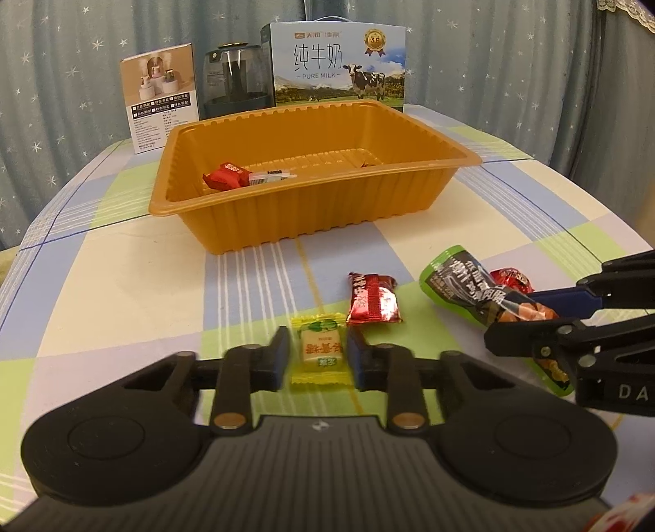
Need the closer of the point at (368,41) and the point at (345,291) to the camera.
Between the point at (345,291) and the point at (368,41), the nearer to the camera turns out to be the point at (345,291).
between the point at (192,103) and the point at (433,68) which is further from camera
Comparing the point at (192,103) with the point at (433,68), the object at greater depth is the point at (433,68).
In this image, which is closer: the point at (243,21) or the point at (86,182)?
Between the point at (243,21) and the point at (86,182), the one that comes first in depth is the point at (86,182).
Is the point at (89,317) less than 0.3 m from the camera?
Yes.
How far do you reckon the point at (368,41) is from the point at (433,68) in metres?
The straight-line distance between the point at (368,41) and the point at (433,68) is 0.383 m.
